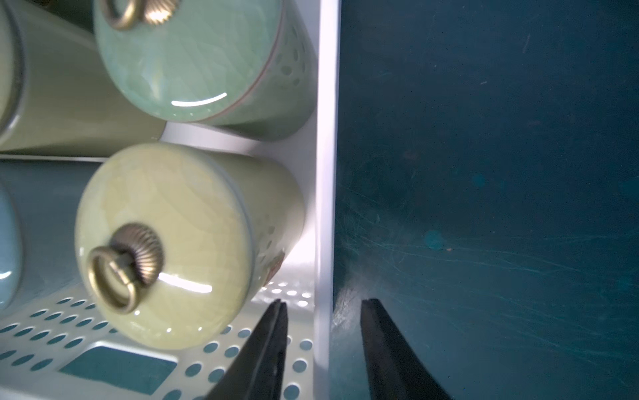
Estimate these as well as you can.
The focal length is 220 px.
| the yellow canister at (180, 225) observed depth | 3.1 in |
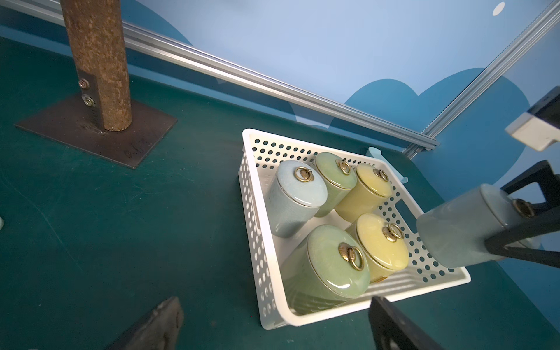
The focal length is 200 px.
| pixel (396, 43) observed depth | 19.4 in |
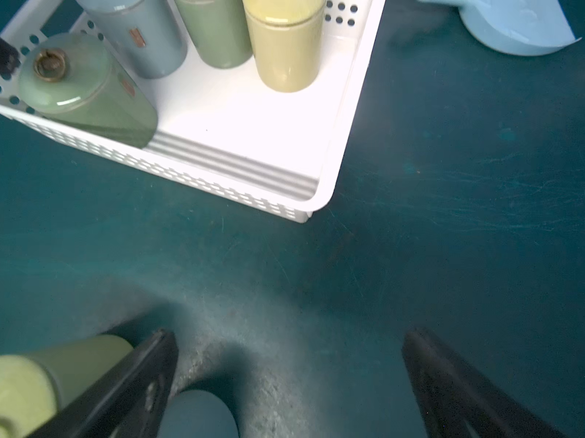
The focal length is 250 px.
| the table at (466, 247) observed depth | 10.0 in |
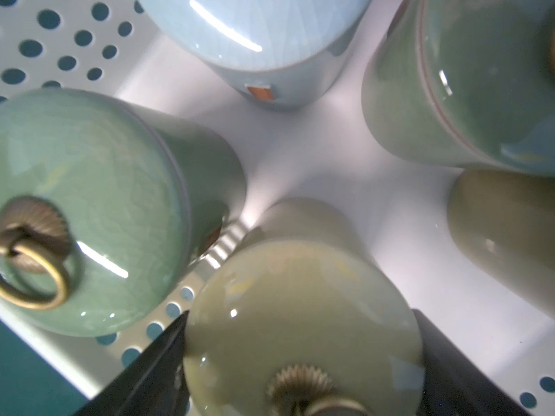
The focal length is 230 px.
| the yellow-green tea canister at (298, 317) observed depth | 2.7 in |
